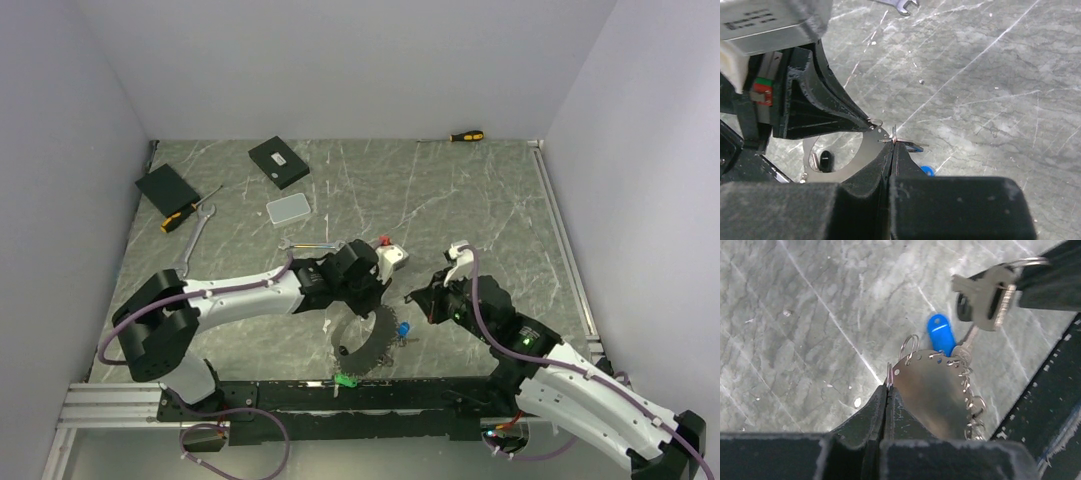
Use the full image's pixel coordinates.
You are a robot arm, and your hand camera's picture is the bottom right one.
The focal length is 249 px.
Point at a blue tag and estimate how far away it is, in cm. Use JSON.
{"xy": [941, 335], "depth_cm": 21.8}
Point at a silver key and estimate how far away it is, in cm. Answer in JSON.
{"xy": [987, 294], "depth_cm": 9.9}
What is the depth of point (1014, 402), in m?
0.25
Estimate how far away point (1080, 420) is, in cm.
26.5
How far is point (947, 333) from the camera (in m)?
0.22
